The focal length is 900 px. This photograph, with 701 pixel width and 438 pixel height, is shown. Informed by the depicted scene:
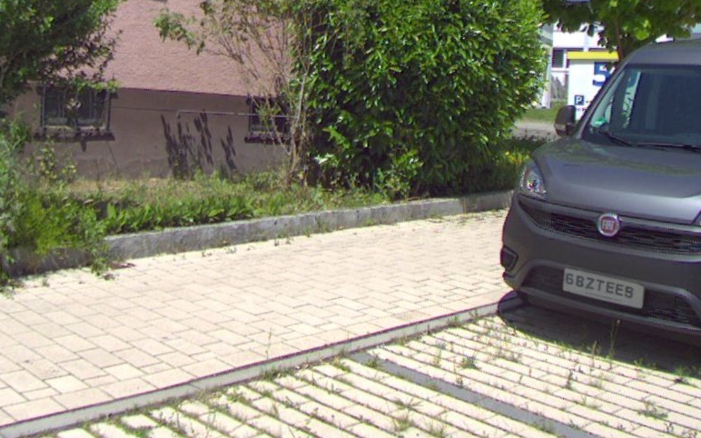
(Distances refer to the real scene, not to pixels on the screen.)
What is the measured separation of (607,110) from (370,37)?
9.56 feet

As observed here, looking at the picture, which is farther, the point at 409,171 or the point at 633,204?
the point at 409,171

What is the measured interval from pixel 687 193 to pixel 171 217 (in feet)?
11.6

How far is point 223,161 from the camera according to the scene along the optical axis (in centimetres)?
1065

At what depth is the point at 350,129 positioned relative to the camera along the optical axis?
9491 millimetres

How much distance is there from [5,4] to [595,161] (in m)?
3.75

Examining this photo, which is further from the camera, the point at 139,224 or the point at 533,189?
the point at 139,224

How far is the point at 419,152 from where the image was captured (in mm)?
9423

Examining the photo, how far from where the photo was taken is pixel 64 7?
6.35m

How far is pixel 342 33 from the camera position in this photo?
904 cm

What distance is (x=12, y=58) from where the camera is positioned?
6.14 meters

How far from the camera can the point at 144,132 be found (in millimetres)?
9841

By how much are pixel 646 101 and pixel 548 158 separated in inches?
73.9

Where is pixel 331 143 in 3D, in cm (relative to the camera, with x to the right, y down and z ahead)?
(-21, -77, 975)

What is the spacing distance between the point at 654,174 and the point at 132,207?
412 cm

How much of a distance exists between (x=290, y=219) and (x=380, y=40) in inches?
89.1

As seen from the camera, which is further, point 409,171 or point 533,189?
point 409,171

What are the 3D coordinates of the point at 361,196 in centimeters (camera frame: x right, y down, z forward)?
(9, -20, 870)

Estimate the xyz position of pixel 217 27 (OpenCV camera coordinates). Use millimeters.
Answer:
(-1386, -1931, 9332)

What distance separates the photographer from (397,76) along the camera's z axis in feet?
29.1

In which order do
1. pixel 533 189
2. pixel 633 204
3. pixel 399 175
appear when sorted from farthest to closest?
pixel 399 175, pixel 533 189, pixel 633 204

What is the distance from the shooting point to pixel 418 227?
8475mm

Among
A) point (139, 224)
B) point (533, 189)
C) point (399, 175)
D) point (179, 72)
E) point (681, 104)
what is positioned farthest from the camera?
point (179, 72)
